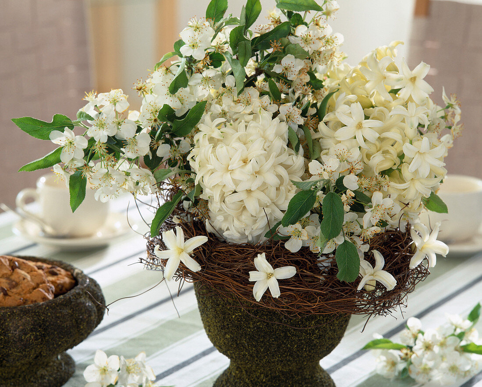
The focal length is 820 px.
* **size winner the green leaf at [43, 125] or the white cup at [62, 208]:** white cup
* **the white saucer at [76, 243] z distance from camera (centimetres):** 106.4
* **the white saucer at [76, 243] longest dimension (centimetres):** 15.4
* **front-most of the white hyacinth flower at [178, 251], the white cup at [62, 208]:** white hyacinth flower
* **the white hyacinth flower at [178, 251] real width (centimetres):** 4.1
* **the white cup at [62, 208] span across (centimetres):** 7.5
